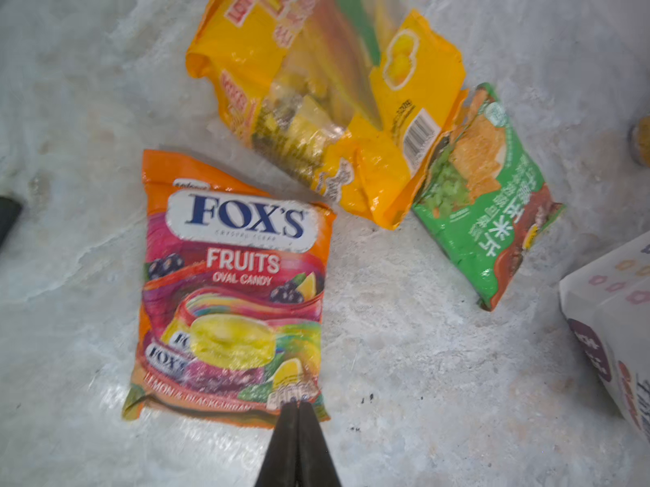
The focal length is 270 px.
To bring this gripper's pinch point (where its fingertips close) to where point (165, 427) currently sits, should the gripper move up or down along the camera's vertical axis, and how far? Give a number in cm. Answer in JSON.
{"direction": "down", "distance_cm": 6.3}

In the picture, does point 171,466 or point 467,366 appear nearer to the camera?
point 171,466

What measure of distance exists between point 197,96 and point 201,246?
0.365ft

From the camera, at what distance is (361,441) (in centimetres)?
22.0

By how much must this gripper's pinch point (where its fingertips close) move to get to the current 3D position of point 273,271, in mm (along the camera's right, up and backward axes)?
(-23, 38, -83)

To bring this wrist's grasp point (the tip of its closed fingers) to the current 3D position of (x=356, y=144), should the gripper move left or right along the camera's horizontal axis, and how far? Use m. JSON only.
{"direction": "right", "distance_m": 0.030}

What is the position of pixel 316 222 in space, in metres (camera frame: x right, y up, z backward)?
(-0.007, 0.013, -0.192)

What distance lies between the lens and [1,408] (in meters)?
0.138

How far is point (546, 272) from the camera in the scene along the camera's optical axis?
0.313 metres

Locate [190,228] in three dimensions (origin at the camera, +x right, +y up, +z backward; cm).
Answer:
(-8.5, 0.9, -16.4)

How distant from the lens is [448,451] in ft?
0.818

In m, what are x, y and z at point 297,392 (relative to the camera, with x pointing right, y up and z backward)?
(-0.019, -0.095, -0.179)

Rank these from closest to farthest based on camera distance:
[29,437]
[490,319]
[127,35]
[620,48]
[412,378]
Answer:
[29,437] < [127,35] < [412,378] < [490,319] < [620,48]

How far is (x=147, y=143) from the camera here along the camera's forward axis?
18.3cm

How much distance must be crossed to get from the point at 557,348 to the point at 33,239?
0.466 m

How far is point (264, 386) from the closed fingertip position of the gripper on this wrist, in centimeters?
8.8

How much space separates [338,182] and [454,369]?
19.6cm

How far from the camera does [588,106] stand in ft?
1.179

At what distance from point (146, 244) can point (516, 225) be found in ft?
0.968

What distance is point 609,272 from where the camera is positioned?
0.965ft

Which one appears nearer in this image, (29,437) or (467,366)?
(29,437)

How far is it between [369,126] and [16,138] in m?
0.223

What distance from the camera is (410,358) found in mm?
243

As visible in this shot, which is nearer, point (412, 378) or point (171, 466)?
point (171, 466)

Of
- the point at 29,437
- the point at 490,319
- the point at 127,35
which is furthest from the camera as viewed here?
the point at 490,319

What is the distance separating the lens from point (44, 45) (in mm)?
166

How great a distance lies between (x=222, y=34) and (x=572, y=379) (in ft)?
1.420
